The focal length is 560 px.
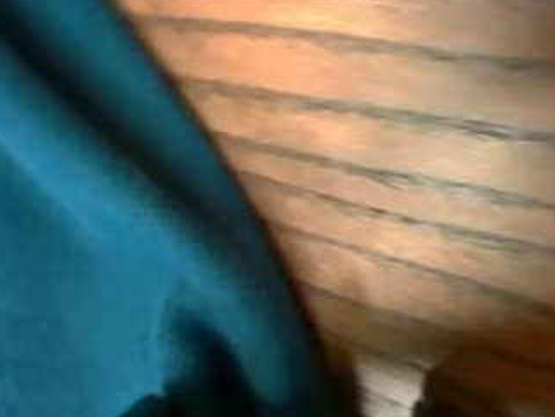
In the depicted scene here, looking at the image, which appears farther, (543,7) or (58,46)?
(58,46)

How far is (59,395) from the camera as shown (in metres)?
0.125

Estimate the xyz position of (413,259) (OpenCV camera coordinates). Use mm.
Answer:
(22, 8, 92)

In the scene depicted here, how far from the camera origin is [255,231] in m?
0.102

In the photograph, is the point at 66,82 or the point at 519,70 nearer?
the point at 519,70

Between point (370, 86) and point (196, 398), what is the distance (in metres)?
0.062

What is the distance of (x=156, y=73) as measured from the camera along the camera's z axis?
106mm

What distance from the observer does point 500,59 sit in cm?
8.0

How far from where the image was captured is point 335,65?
9.2cm

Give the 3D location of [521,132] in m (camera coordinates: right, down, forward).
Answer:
(0.035, -0.011, 0.081)

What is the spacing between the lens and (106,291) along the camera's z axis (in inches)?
4.45

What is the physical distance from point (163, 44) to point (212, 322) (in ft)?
0.171

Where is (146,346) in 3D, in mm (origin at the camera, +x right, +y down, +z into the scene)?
(-25, 27, 109)

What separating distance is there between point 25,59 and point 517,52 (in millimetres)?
87

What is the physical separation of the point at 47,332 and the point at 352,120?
0.080m

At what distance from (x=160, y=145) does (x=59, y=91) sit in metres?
0.022

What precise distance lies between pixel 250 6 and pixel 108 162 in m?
0.038

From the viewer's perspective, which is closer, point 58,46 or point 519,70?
point 519,70

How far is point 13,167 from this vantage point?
11.4cm

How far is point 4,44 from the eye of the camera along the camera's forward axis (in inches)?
4.26

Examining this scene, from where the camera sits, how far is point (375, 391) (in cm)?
10.0
